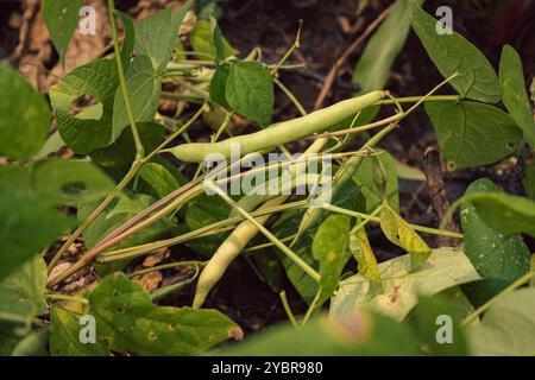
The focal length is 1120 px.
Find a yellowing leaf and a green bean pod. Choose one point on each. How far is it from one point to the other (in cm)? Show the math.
Yellowing leaf: pixel (403, 284), depth ≈ 59.3 cm
Green bean pod: pixel (281, 130), depth ≈ 61.1 cm
Difference in the image plane ≈ 10.5 cm
Depth difference = 61.1 − 59.3 = 1.8 cm
Straight-line distance = √(difference in the image plane² + depth difference²) = √(10.5² + 1.8²) = 10.7 cm
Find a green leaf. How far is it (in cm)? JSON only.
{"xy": [331, 339], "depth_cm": 43.3}
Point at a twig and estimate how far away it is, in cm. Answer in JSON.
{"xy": [346, 56], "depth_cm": 87.6}
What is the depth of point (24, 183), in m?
0.48
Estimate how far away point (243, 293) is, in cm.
70.2
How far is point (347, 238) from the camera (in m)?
0.56
